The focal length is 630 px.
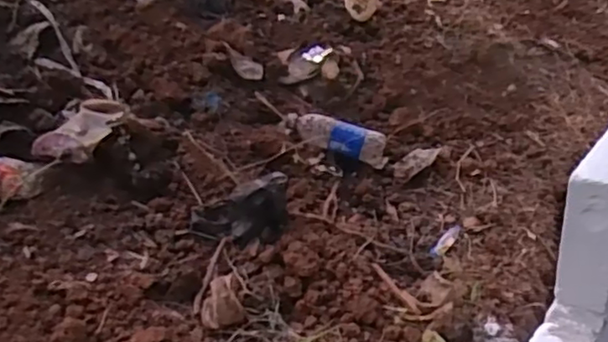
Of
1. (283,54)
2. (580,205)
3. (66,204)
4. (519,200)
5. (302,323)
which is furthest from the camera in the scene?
(283,54)

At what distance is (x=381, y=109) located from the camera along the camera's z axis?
57.50 inches

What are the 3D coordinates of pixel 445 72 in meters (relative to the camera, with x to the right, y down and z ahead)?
(0.377, -0.262, 1.671)

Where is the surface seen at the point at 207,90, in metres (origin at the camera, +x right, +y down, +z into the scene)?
(-0.193, -0.161, 1.322)

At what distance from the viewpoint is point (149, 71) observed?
4.269ft

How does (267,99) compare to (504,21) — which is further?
(504,21)

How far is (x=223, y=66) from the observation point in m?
1.365

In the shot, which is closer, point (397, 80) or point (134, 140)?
point (134, 140)

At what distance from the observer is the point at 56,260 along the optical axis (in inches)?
36.06

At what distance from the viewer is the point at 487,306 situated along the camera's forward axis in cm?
102.9

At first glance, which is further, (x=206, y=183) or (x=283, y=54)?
(x=283, y=54)

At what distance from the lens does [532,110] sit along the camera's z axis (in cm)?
164.1

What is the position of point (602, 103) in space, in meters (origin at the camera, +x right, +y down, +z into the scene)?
(0.885, -0.202, 1.818)

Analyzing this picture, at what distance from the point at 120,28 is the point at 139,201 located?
48.1cm

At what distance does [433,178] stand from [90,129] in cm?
68.6

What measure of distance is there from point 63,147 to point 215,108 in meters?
0.362

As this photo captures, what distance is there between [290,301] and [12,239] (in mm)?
395

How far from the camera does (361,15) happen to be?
1737mm

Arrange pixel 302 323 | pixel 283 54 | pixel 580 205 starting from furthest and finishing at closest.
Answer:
pixel 283 54
pixel 302 323
pixel 580 205

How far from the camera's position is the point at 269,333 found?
0.875 metres

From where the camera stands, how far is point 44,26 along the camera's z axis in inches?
50.97

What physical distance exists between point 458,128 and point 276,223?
2.162ft

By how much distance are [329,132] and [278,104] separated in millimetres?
190
